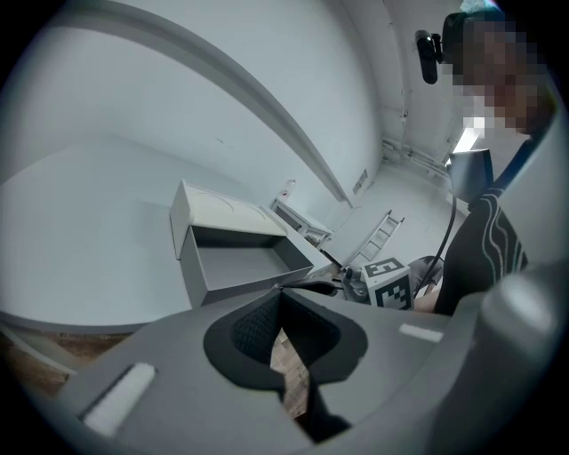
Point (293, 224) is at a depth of 2.1 m.
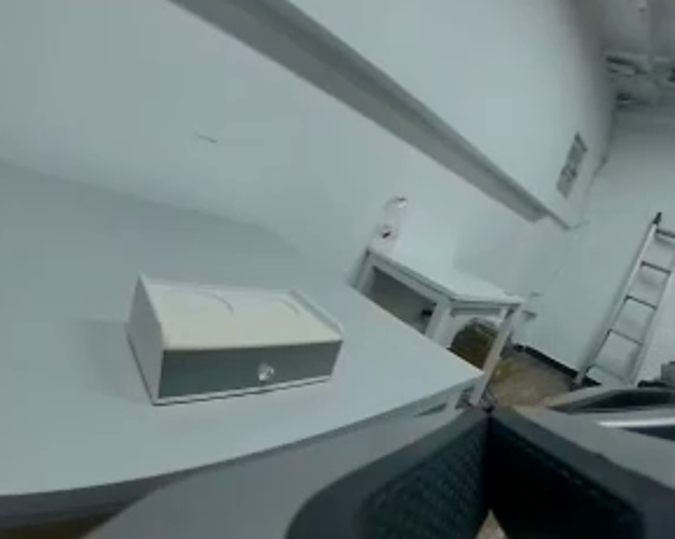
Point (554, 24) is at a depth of 1.7 m.
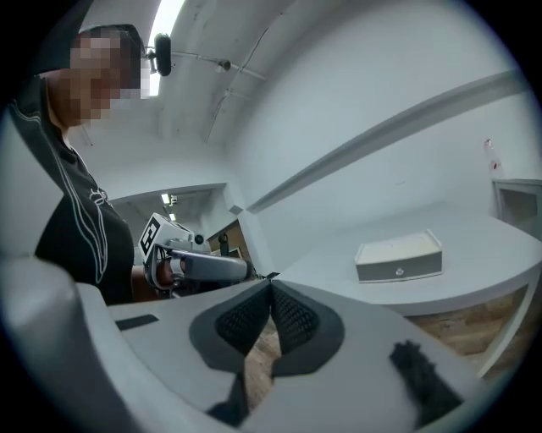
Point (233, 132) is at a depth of 2.2 m.
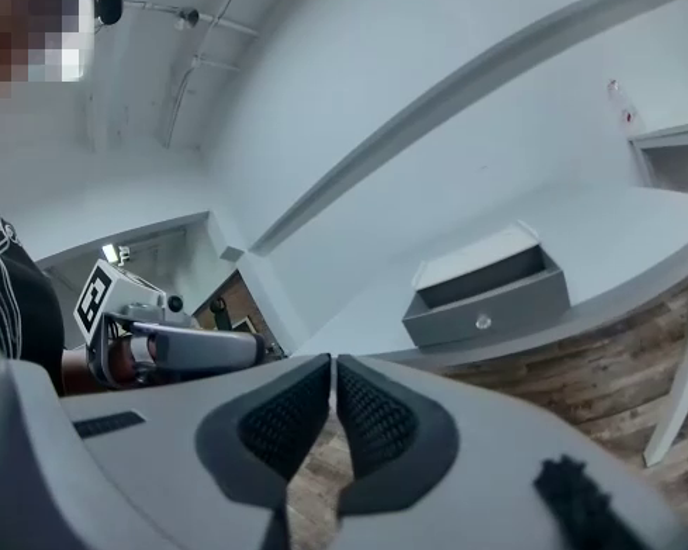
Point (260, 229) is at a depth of 2.0 m.
